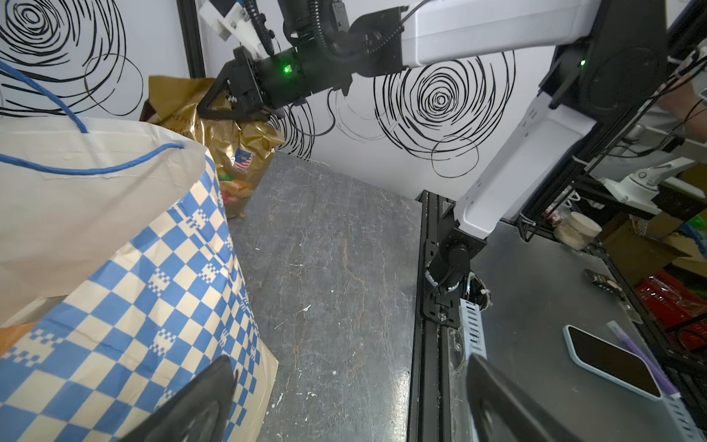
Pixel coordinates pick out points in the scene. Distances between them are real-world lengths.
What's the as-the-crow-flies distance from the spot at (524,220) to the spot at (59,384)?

34.1 inches

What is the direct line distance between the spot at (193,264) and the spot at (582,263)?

35.6 inches

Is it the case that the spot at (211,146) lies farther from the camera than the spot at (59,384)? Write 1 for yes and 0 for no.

1

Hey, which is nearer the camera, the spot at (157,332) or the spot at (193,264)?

The spot at (157,332)

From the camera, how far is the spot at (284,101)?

13.1 inches

